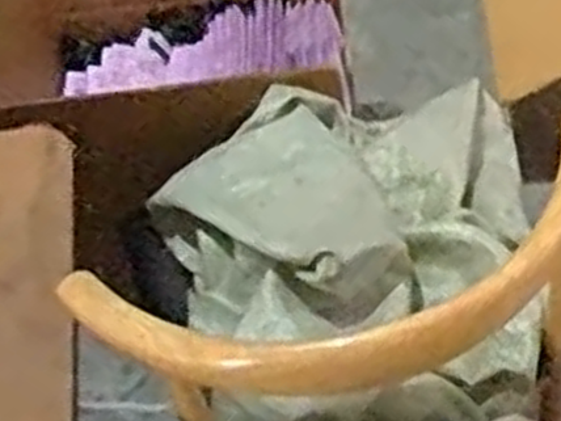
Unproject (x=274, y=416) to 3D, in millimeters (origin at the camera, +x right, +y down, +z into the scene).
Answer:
(-4, 195, 939)

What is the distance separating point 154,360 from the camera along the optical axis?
80.8 centimetres

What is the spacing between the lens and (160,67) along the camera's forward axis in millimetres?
1510

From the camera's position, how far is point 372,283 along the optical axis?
1004 millimetres

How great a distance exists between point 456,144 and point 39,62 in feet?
2.144

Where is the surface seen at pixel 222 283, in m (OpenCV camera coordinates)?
(-0.057, 0.075, 1.027)

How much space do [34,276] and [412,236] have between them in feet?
1.273

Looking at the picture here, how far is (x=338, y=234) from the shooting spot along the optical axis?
104.8cm

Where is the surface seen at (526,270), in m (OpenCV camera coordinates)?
(0.199, 0.049, 0.777)

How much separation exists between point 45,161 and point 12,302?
0.146 metres

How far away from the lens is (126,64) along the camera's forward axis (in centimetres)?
150.8

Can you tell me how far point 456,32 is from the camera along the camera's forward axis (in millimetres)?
1854

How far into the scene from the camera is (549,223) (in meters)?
0.813

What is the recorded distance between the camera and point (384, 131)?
46.17 inches

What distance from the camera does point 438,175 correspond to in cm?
113.3

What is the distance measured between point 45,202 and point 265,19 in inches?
23.34
